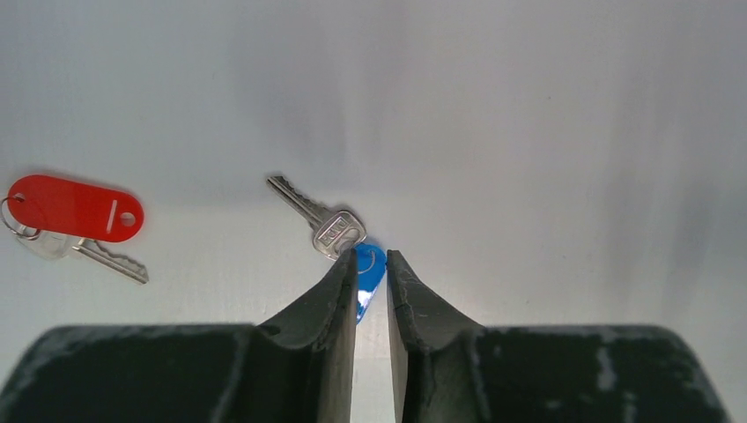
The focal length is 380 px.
What horizontal direction, left or right, takes the red-tagged key at (55, 204) to the blue-tagged key at (372, 257) in this picture?
=> right
Please say whether the red-tagged key at (55, 204) is too wide for gripper fingers that open to 1.6 in. (yes/no)
=> no
